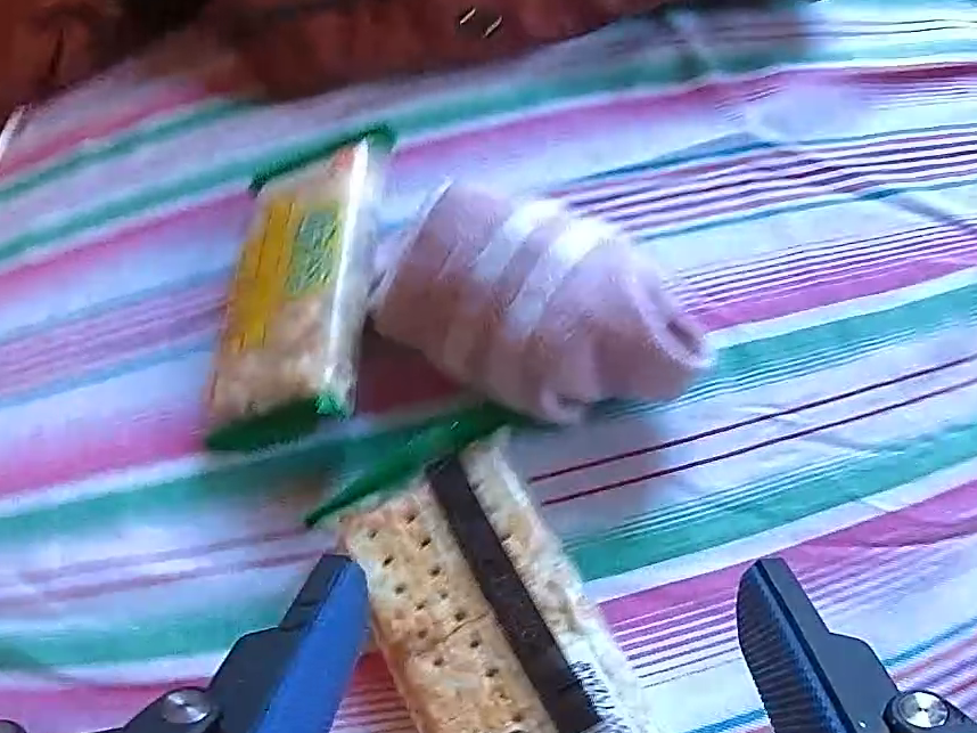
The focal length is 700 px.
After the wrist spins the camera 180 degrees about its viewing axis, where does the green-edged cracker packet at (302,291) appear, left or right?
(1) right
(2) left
1
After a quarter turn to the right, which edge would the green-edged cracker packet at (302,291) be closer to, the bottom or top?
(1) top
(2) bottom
1
